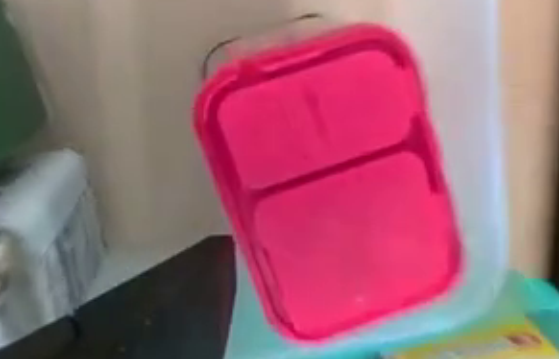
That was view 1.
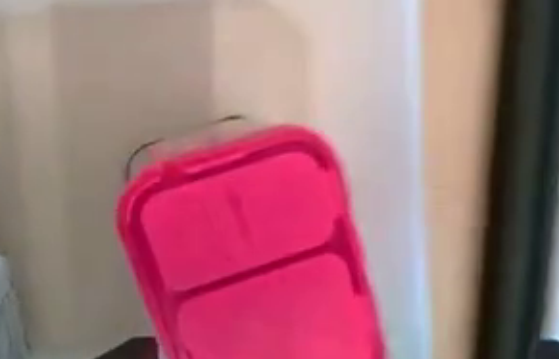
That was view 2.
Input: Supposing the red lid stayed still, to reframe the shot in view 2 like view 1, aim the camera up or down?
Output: Down
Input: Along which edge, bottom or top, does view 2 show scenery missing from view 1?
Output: Top
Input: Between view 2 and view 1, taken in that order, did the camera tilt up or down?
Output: Down
